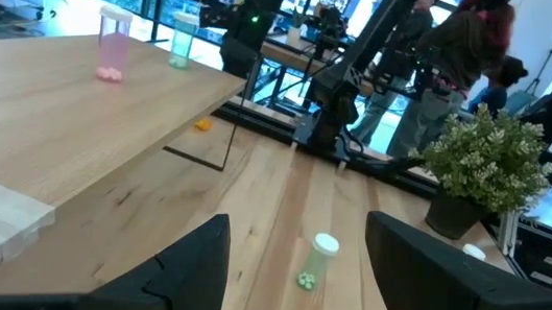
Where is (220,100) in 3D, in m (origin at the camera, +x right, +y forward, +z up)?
(-0.061, 0.370, 0.059)

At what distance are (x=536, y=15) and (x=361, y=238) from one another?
486.5 cm

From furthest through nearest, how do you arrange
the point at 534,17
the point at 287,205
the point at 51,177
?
the point at 534,17 > the point at 287,205 > the point at 51,177

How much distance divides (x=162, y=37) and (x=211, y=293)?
450.4 centimetres

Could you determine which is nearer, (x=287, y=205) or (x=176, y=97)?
(x=176, y=97)

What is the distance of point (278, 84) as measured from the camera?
9.772 ft

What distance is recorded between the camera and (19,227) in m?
0.134

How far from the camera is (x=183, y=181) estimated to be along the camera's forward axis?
471mm

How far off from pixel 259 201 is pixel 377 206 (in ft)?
0.783

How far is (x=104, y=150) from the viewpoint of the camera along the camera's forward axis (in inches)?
8.06

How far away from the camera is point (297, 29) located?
2.737 metres

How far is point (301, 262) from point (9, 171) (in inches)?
12.50

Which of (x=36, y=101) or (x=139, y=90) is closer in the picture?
(x=36, y=101)

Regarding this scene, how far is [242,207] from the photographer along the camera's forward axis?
464 mm

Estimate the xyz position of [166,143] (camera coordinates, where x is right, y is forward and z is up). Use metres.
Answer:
(-0.083, 0.254, 0.009)

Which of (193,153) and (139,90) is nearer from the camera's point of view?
(139,90)

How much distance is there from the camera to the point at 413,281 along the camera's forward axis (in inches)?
3.05

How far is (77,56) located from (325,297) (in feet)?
1.176

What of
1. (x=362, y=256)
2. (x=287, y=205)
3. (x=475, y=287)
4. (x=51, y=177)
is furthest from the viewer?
(x=287, y=205)

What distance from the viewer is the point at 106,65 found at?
0.296m

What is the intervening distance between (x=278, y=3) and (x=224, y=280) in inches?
20.54

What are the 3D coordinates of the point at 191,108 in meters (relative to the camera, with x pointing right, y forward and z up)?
(-0.079, 0.315, 0.044)

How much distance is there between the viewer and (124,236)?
1.130 feet
